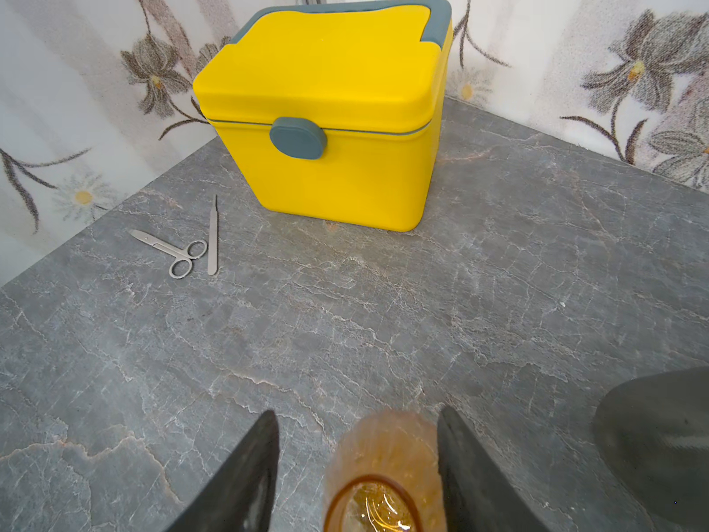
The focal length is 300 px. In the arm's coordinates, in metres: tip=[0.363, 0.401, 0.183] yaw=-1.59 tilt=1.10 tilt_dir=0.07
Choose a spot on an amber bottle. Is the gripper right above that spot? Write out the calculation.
Amber bottle: pixel (380, 460)
Going straight down, the gripper lands at: (387, 467)
Error right in the image ≈ -0.005 m
Error up in the image ≈ 0.005 m
Image right, in the arm's axes = (cos(yaw), sin(yaw)) = (cos(-1.59), sin(-1.59)) = (-0.019, -1.000)
Image up, in the arm's axes = (-sin(yaw), cos(yaw)) = (1.000, -0.019)
Move = error right × image right + error up × image up = -0.005 × (-0.019, -1.000) + 0.005 × (1.000, -0.019) = (0.005, 0.005) m
Goal = tip + move = (0.363, 0.401) + (0.005, 0.005) = (0.368, 0.406) m
Length of the move = √(0.005² + 0.005²) = 0.007 m
Lined up (within 0.02 m)? 0.007 < 0.02, so yes
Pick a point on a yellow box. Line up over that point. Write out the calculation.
Yellow box: pixel (334, 138)
Going straight down, the gripper lands at: (387, 467)
Error right in the image ≈ -0.024 m
Error up in the image ≈ 0.209 m
Image right, in the arm's axes = (cos(yaw), sin(yaw)) = (cos(-1.59), sin(-1.59)) = (-0.019, -1.000)
Image up, in the arm's axes = (-sin(yaw), cos(yaw)) = (1.000, -0.019)
Move = error right × image right + error up × image up = -0.024 × (-0.019, -1.000) + 0.209 × (1.000, -0.019) = (0.209, 0.020) m
Goal = tip + move = (0.363, 0.401) + (0.209, 0.020) = (0.572, 0.421) m
Length of the move = √(0.209² + 0.020²) = 0.210 m
Lined up to begin with (within 0.02 m)? 0.210 ≥ 0.02, so no
